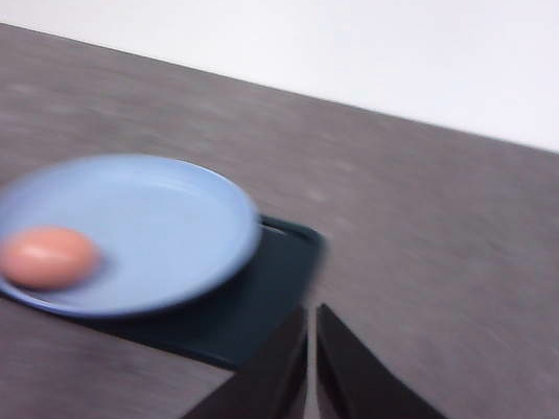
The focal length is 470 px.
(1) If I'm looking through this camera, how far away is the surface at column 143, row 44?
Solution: Estimated at 77.3 centimetres.
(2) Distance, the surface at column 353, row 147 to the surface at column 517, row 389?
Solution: I get 35.7 centimetres.
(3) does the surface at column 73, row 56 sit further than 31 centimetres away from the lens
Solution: Yes
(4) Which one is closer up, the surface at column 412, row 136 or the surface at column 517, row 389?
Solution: The surface at column 517, row 389 is in front.
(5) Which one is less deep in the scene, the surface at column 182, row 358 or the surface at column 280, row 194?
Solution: Closer: the surface at column 182, row 358
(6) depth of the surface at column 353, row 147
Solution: Close to 61.0 centimetres.
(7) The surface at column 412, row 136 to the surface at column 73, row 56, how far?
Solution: I'd say 51.8 centimetres.
